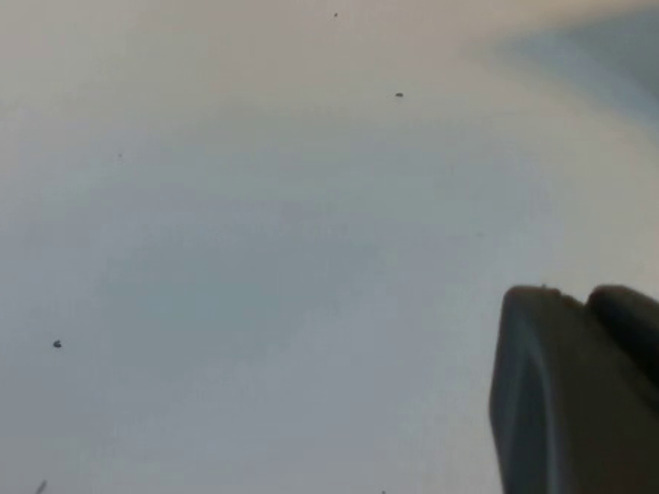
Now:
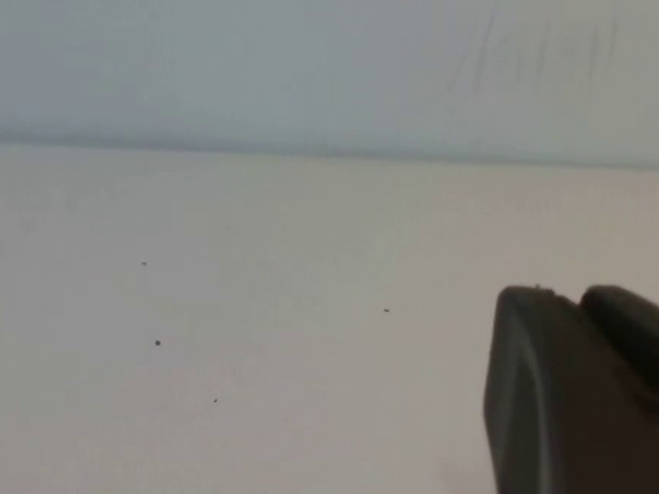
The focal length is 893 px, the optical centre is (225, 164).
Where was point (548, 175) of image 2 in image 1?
out of view
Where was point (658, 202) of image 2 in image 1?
out of view
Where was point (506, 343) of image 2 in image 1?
on the gripper
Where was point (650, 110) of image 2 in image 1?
out of view
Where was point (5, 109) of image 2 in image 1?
out of view
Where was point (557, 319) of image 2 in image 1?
on the gripper
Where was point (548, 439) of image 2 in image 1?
on the gripper
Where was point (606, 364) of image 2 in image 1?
on the gripper
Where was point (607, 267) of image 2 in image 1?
out of view
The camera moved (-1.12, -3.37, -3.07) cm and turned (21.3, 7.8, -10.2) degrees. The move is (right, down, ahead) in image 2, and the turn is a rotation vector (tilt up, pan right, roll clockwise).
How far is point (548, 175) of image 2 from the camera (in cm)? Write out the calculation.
Match in image 1: out of view, so can't triangulate
Depth by eye ≈ 80.7 cm
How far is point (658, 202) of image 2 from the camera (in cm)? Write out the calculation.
Match in image 1: out of view, so can't triangulate
Depth by eye ≈ 75.0 cm
